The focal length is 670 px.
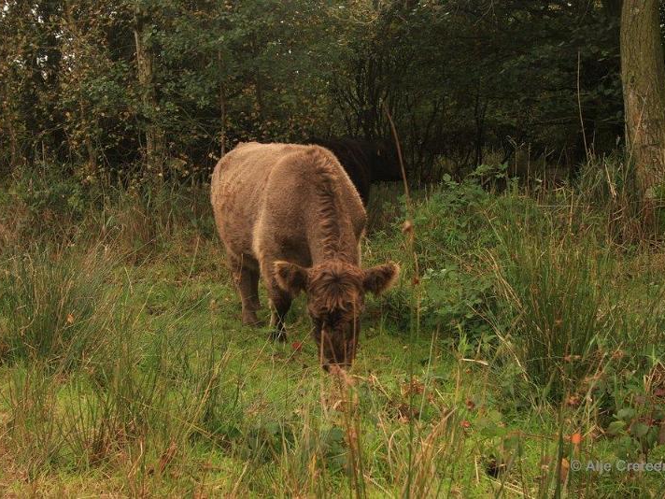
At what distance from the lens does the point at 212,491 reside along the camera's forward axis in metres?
2.82

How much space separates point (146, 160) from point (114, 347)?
6431 mm

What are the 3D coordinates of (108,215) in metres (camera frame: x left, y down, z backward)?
(2.92, -0.45, -8.78)

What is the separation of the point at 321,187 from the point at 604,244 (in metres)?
2.28

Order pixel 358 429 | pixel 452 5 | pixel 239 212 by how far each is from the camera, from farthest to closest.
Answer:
pixel 452 5, pixel 239 212, pixel 358 429

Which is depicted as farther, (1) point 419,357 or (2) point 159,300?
(2) point 159,300

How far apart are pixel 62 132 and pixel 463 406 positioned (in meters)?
10.4

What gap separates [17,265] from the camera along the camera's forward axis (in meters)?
5.01

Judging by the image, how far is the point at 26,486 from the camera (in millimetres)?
2941

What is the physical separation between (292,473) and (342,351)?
1.78 m

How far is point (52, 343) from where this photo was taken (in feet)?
14.3

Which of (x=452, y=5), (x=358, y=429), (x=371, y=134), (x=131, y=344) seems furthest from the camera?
(x=371, y=134)

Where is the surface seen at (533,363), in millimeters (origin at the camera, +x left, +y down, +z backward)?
(-1193, 678, -3984)

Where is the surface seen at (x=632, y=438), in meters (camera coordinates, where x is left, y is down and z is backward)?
(-1.32, 0.83, -2.96)

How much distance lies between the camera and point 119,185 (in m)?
9.54

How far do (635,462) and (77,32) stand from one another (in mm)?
9464

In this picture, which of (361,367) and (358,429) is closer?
(358,429)

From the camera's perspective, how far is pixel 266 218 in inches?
227

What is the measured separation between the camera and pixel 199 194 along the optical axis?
9.90m

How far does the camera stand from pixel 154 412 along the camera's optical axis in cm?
329

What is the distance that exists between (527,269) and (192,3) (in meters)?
6.86

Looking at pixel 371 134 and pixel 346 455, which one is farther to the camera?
pixel 371 134

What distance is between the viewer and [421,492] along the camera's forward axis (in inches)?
82.2
